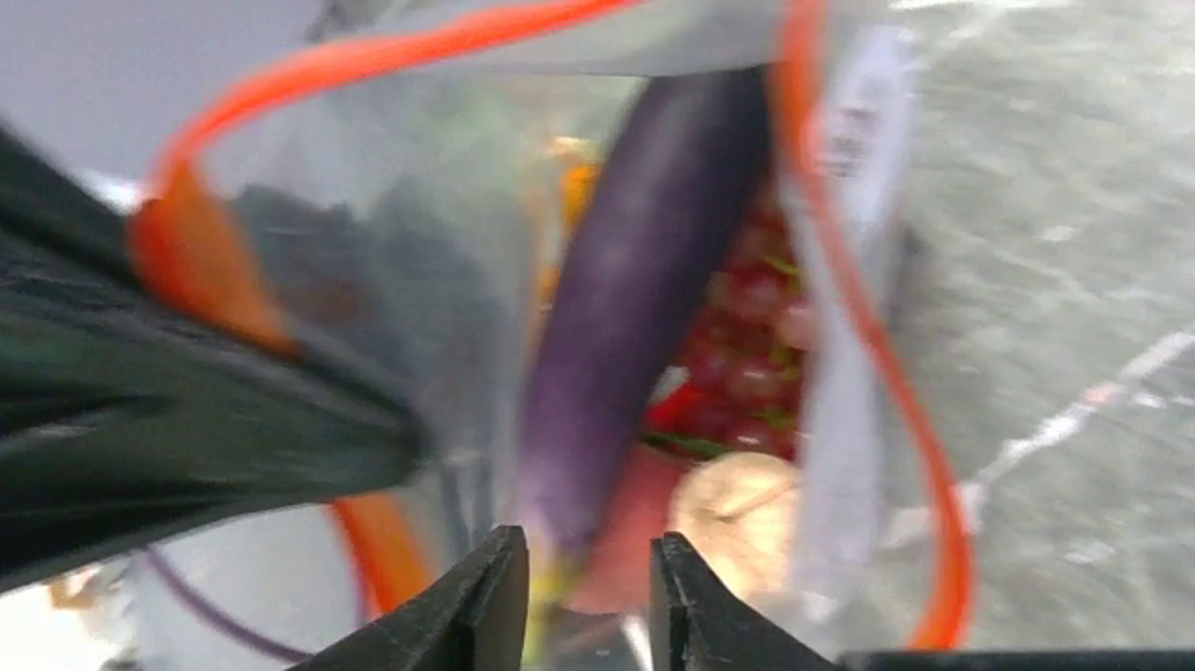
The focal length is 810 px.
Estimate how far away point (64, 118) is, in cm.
55.7
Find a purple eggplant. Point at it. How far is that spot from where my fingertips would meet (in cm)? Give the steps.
Where the fingertips would meet: pixel (587, 545), depth ~ 14.9 cm
Purple eggplant: pixel (634, 280), depth ~ 21.7 cm
Ahead = object depth - fingertip depth = 21.7 - 14.9 = 6.8 cm
Right of the fingertips ~ 1.0 cm
Down from the fingertips ~ -6.2 cm
Distance = sqrt(ahead**2 + right**2 + down**2) = sqrt(6.8**2 + 1.0**2 + (-6.2)**2) = 9.3 cm
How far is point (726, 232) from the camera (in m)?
0.223
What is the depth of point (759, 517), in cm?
22.6
